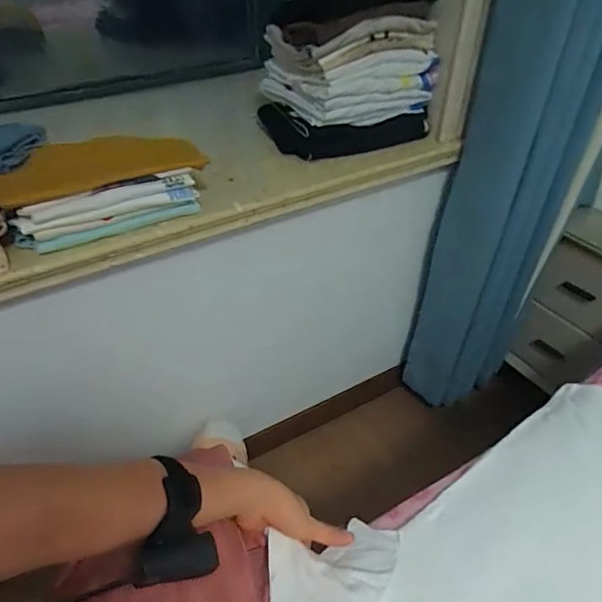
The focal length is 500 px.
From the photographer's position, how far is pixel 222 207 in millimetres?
790

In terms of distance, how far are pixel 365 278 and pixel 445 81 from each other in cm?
46.1

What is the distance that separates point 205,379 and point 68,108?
2.312ft

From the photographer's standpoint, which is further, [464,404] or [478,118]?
[464,404]

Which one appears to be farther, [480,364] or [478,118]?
[480,364]

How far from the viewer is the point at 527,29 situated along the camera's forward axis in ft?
2.831

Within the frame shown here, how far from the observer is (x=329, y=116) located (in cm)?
88.5

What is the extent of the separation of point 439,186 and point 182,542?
0.900 meters

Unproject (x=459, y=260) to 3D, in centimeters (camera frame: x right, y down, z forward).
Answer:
(35.8, -8.8, 116.4)

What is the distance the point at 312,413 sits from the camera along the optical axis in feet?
4.239

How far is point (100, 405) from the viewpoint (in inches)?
42.56

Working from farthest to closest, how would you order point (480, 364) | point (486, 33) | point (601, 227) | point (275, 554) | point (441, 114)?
point (480, 364) > point (601, 227) > point (441, 114) > point (486, 33) > point (275, 554)

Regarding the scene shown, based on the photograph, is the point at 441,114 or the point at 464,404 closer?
the point at 441,114

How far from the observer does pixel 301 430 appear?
1.272 metres

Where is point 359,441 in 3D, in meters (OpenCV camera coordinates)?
(0.152, 0.366, 1.285)

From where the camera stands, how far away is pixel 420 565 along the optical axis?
538 millimetres

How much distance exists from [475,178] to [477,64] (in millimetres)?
205

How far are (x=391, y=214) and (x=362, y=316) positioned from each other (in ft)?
0.934

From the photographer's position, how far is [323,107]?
88.1cm

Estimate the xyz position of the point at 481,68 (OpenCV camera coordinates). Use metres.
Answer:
(0.311, -0.401, 0.927)

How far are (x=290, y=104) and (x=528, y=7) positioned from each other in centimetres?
40.2

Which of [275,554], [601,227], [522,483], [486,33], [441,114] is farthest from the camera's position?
[601,227]

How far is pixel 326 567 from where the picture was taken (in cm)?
53.8
